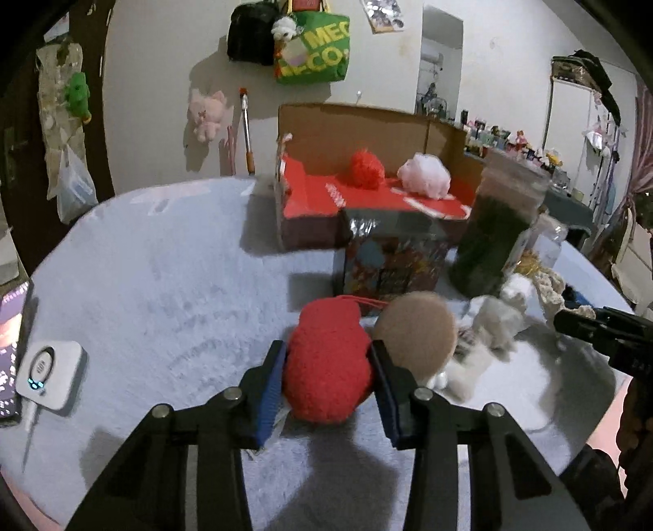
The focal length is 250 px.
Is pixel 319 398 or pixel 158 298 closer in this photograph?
pixel 319 398

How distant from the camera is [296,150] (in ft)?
1.30

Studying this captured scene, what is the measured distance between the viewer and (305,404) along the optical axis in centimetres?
8.9

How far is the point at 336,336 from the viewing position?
110 mm

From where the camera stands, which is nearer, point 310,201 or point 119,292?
point 119,292

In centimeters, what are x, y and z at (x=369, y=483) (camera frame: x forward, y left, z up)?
(8.9, -2.0, -9.4)

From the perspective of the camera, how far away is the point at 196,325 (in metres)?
0.16

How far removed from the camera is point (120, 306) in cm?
15.9

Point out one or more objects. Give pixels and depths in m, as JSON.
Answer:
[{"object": "white plush", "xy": [489, 326], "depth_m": 0.154}, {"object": "tan round plush", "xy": [416, 331], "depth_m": 0.128}, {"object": "red plush toy", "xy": [326, 380], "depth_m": 0.092}]

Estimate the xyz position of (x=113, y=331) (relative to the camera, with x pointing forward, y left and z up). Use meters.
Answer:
(0.138, 0.165, -0.037)

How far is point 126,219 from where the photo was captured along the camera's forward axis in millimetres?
279

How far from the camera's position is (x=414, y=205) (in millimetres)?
339

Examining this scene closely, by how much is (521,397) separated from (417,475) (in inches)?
5.28

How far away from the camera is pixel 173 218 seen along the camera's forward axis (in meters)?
0.28

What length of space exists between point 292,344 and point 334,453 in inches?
2.31

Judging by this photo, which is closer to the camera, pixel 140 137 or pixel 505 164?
pixel 505 164

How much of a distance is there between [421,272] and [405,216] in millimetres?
39

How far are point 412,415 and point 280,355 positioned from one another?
6.0 centimetres
